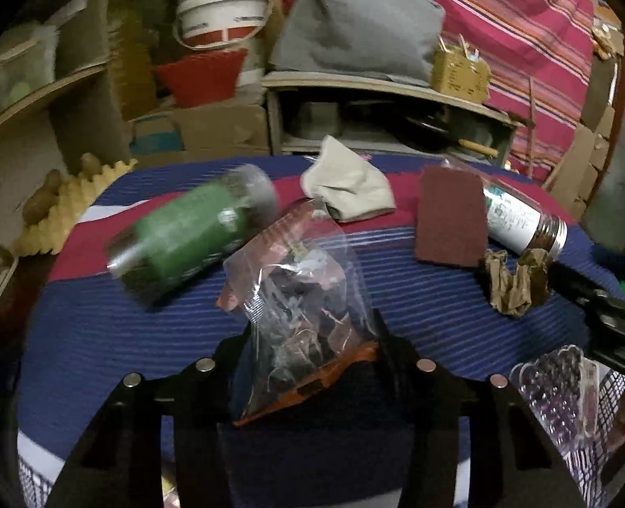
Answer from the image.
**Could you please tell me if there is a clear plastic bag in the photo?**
Yes, there is.

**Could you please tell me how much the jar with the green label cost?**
I can't tell what the jar cost from the photo.

**In this picture, how far from the camera is pixel x=322, y=337? Use a full sentence.**
As far as I can tell, pixel x=322, y=337 is 0.099 m from the camera.

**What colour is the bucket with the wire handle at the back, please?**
Mostly white

**Camera-wise, pixel x=126, y=132 or the striped cloth at x=418, y=297, which is closer? Use a full sentence.**
Looking at pixel x=126, y=132 and the striped cloth at x=418, y=297, what sits nearer the lens is the striped cloth at x=418, y=297.

**dist the striped cloth at x=418, y=297 to pixel x=156, y=180? Use a full sentence.**
Measured in 3D, the distance from the striped cloth at x=418, y=297 to pixel x=156, y=180 is 0.295 m.

**Guess how far pixel x=392, y=223 is from the lens. Use a full sentence.**
As far as I can tell, pixel x=392, y=223 is 0.221 m from the camera.

